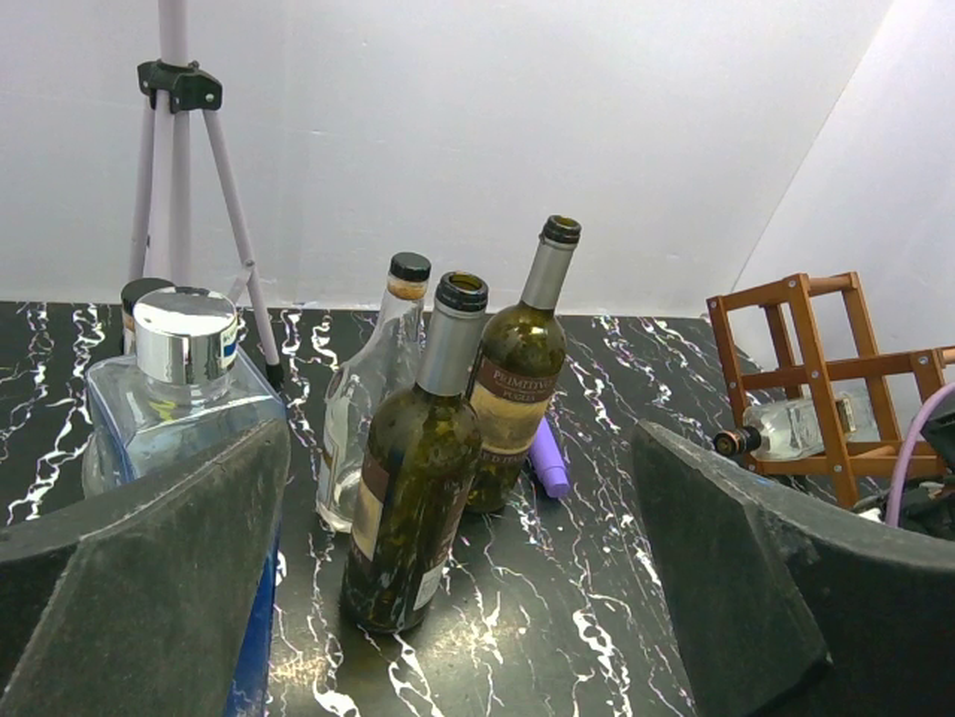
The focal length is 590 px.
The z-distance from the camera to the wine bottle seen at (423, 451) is 353 mm.
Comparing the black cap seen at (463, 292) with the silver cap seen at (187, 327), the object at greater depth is the black cap.
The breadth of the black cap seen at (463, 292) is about 28 mm.
